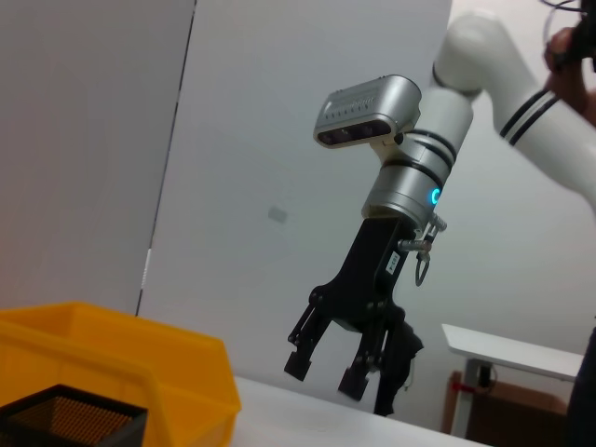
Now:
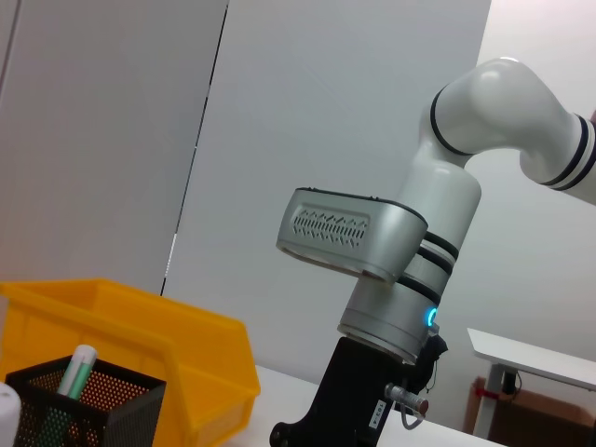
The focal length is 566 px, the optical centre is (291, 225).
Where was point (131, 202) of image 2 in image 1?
[104, 222]
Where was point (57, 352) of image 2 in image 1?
[38, 384]
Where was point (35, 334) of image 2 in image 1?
[14, 364]
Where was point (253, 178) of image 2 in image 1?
[226, 191]
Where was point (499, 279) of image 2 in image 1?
[471, 275]
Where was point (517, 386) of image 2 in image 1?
[492, 378]
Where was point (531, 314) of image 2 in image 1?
[503, 307]
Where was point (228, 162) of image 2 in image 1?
[200, 176]
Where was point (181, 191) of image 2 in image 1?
[154, 207]
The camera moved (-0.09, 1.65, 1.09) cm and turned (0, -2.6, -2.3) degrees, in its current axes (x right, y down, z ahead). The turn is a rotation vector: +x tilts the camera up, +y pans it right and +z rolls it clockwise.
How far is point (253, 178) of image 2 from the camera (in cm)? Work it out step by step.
Same point in image 1: (226, 191)
Lens distortion: small
Corrected for the turn = (226, 191) rotated by (0, 2.6, 2.3) degrees = (253, 189)
Parallax in y = 189 - 178 = 11 px
Pixels from centre = 189 - 225 = -36 px
Depth = (focal length × move down - pixels from centre × move ahead) / parallax = (566 × 1.65 - (-36) × 1.09) / 11 = (933.9 - (-39.24)) / 11 = 973.14 / 11 = 88.5 cm
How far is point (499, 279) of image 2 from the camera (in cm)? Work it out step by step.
Same point in image 1: (471, 275)
Lens distortion: small
Corrected for the turn = (471, 275) rotated by (0, 2.6, 2.3) degrees = (498, 284)
Parallax in y = 284 - 279 = 5 px, too small to triangulate
Depth ≈ 243.3 cm
